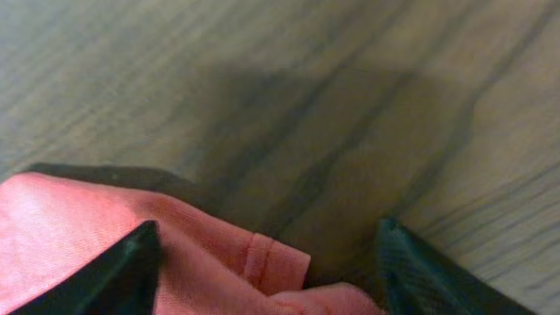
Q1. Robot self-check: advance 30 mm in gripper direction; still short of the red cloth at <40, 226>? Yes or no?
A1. no

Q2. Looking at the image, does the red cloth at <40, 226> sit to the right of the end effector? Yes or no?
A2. no

